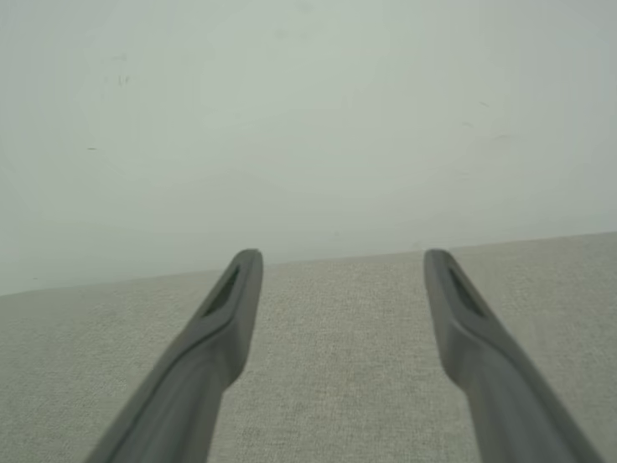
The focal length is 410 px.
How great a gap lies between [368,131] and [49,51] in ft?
1.695

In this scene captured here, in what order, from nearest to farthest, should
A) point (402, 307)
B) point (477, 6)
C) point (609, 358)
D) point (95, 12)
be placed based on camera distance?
1. point (609, 358)
2. point (402, 307)
3. point (477, 6)
4. point (95, 12)

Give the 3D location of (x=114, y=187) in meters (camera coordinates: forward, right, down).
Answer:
(0.748, -0.341, -0.078)

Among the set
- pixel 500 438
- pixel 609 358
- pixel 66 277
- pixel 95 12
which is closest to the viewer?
pixel 500 438

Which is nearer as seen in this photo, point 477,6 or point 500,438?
point 500,438

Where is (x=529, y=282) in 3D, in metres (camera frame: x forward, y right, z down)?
(0.358, 0.202, 0.046)

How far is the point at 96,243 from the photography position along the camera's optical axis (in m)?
0.810

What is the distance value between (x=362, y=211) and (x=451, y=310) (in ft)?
1.933

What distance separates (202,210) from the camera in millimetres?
730

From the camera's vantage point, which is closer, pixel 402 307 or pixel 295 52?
pixel 402 307

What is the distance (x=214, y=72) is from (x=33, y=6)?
299 millimetres

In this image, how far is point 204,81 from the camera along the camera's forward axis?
63.3 centimetres

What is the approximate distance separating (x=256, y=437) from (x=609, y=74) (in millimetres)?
603

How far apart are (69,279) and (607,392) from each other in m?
0.919

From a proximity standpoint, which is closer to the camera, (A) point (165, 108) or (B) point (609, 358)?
(B) point (609, 358)

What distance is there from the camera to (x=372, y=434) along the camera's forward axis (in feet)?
0.828

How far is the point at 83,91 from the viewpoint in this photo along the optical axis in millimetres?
682

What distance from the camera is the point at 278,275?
482 millimetres

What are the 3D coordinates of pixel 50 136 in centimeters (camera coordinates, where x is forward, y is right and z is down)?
(73.1, -44.3, -16.4)

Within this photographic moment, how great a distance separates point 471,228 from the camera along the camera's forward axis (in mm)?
640

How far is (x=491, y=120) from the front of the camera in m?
0.566

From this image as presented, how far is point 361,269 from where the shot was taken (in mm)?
458

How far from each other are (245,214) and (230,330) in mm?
637
